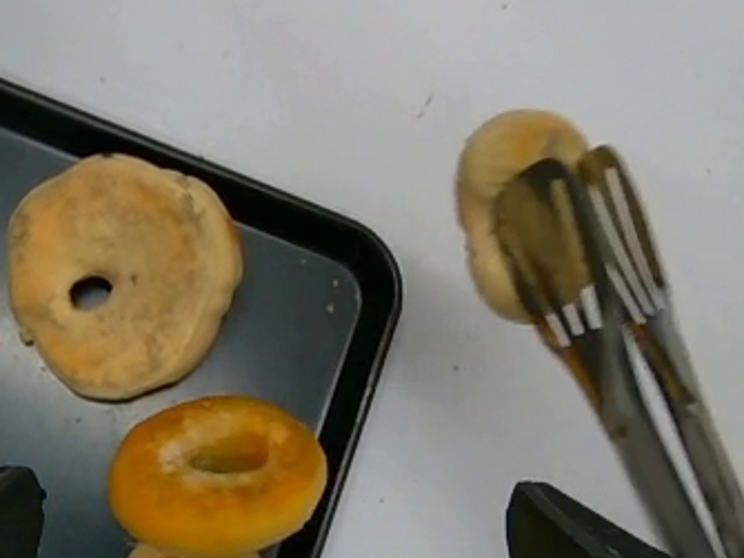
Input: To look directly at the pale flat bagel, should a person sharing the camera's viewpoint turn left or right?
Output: Left
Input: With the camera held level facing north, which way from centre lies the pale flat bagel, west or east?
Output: West
